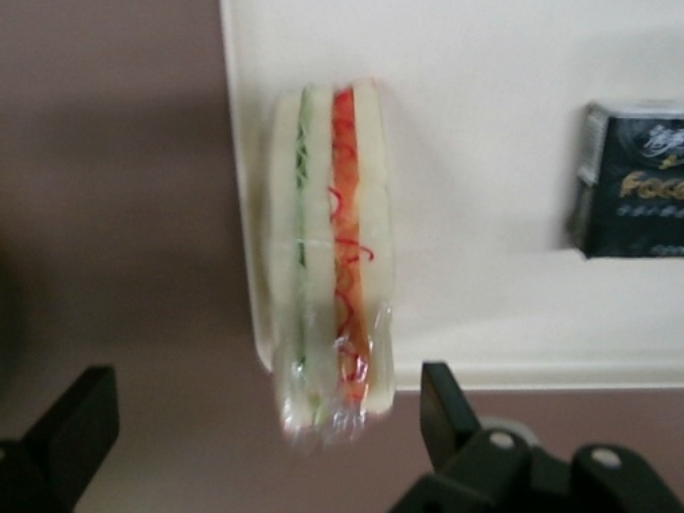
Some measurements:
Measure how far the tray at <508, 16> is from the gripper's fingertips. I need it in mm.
180mm.

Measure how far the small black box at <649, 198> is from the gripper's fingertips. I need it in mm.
184mm.

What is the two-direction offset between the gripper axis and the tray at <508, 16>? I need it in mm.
Right by 92mm / up by 121mm.

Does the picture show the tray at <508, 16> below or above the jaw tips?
Above.

